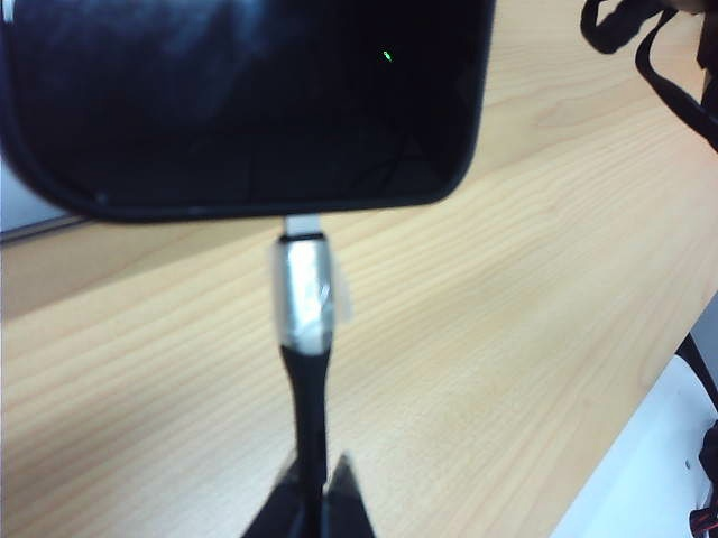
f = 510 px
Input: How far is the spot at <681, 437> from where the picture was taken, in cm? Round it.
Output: About 33 cm.
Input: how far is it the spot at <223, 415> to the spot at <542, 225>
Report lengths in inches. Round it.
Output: That's roughly 9 in.
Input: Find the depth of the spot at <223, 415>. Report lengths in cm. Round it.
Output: 17 cm from the camera.
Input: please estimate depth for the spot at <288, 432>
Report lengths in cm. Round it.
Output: The camera is 18 cm from the spot at <288, 432>.
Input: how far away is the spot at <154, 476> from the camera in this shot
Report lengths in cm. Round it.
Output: Estimated at 15 cm.
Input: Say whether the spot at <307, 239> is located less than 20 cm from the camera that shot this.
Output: Yep.
